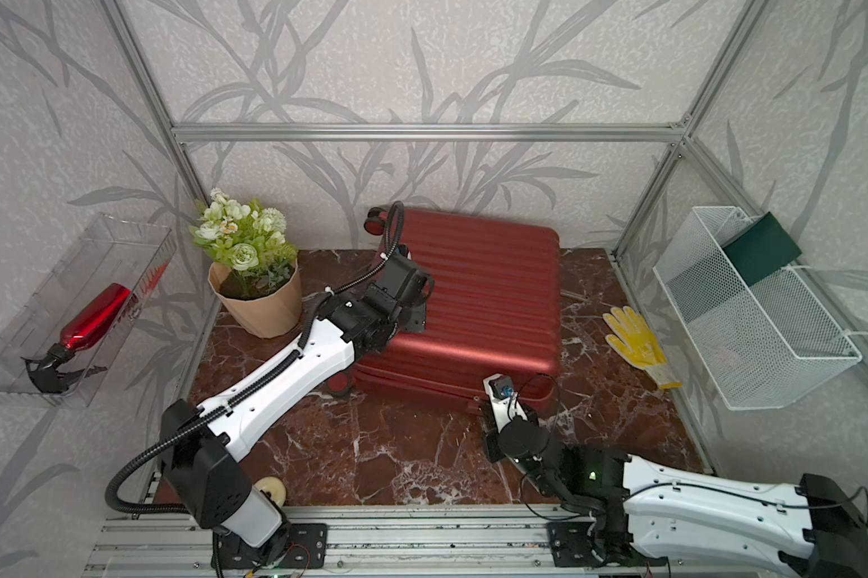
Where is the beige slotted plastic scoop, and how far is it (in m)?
(570, 277), 1.178 m
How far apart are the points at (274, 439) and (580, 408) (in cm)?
67.6
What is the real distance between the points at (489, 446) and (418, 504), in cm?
23.0
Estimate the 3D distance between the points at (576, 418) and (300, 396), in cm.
66.8
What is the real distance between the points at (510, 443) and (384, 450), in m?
0.367
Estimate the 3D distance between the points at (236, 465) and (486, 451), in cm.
40.8
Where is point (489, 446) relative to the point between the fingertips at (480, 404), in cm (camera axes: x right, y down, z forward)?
-0.5, 3.9, -10.2
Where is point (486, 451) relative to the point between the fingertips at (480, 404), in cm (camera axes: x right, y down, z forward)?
-0.9, 4.8, -10.0
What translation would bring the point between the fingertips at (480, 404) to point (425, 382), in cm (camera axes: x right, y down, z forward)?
-10.4, -3.7, 2.2
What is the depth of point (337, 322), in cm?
52.5
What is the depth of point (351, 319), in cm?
53.0
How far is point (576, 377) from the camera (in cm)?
97.6
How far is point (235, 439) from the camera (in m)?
0.424
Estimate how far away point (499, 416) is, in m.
0.673
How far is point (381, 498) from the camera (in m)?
0.807
